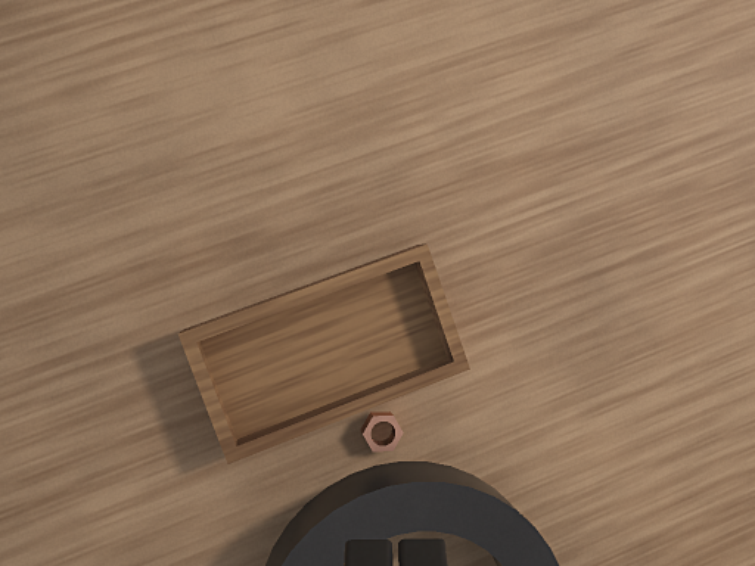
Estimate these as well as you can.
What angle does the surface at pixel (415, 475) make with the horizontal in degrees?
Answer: 89°
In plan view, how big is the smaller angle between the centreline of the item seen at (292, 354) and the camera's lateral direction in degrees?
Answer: 20°
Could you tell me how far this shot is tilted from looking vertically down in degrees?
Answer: 10°
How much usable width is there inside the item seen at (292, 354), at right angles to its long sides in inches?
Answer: 1.5 inches
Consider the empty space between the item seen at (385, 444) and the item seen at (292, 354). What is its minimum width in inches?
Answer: 0.2 inches
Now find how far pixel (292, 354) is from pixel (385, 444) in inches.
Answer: 1.8 inches
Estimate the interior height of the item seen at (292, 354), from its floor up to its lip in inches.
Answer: 0.4 inches
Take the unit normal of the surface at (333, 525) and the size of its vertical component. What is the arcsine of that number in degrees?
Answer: 90°
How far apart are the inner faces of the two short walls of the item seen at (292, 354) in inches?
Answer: 3.1 inches
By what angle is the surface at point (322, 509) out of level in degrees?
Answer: 89°
